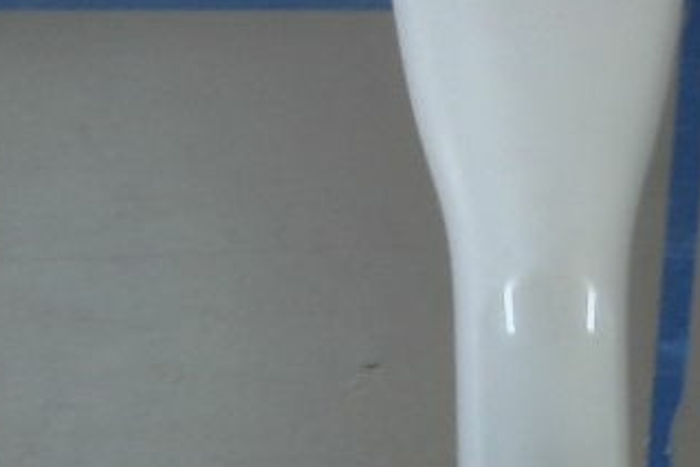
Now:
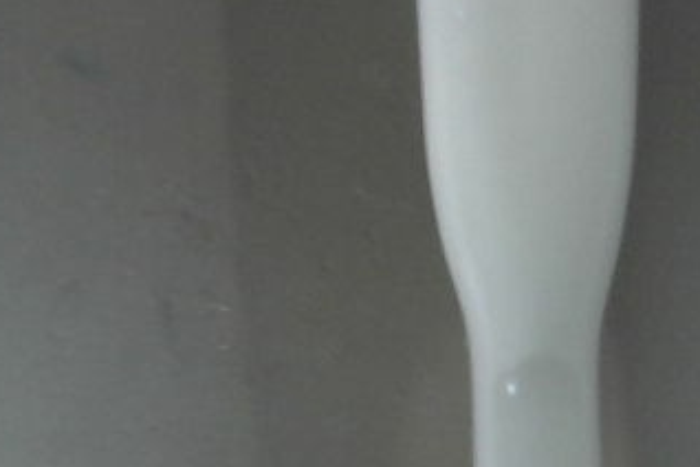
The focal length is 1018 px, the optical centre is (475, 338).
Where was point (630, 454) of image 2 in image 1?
out of view
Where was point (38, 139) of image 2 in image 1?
out of view
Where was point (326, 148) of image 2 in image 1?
out of view
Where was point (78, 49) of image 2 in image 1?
out of view
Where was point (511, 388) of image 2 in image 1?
out of view
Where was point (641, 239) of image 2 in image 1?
out of view
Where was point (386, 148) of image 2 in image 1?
out of view
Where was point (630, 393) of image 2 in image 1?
out of view
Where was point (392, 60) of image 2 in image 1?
out of view
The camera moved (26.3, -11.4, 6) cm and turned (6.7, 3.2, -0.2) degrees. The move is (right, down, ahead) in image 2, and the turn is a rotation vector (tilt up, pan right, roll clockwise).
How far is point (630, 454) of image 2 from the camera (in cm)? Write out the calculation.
Match in image 1: out of view, so can't triangulate
Depth by eye ≈ 24.9 cm
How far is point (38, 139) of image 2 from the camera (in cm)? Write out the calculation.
Match in image 1: out of view, so can't triangulate
Depth by eye ≈ 22.5 cm
